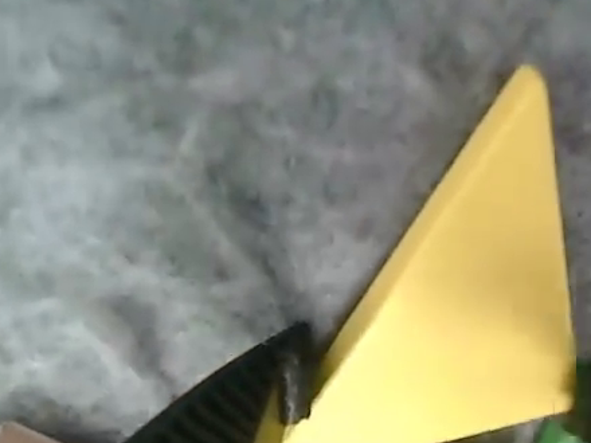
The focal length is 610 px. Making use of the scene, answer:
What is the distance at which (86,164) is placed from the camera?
4.02 inches

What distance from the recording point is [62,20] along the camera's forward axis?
0.091m

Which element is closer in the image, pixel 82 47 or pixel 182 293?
pixel 82 47

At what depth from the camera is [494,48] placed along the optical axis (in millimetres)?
91

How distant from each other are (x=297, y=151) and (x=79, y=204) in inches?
1.50

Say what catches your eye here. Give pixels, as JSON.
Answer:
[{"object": "yellow triangle", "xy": [474, 317]}]

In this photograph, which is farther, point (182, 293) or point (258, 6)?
point (182, 293)

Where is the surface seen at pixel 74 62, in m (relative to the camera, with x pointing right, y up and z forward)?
(-0.033, 0.024, 0.094)

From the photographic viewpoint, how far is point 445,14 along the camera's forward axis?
89 millimetres

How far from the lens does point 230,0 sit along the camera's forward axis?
0.292ft

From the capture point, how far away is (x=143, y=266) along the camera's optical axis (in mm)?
112

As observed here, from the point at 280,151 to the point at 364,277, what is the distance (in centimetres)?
2.9

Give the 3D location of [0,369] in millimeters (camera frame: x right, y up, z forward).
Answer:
(-58, -29, 124)

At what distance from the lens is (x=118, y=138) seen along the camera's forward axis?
10.0 cm

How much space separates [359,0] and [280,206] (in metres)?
0.036

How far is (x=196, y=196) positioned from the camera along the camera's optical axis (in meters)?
0.105
